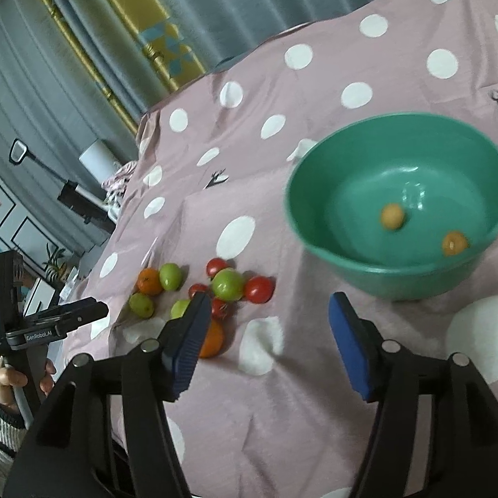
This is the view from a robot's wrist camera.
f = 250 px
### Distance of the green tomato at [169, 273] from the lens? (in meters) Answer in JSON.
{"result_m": 0.340}

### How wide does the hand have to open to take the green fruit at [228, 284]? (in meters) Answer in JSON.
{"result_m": 0.035}

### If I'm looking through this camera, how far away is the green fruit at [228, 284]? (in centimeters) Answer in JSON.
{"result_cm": 24.8}

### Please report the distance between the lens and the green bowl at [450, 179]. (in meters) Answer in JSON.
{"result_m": 0.224}

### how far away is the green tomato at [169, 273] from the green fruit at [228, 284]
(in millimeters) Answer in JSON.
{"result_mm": 139}

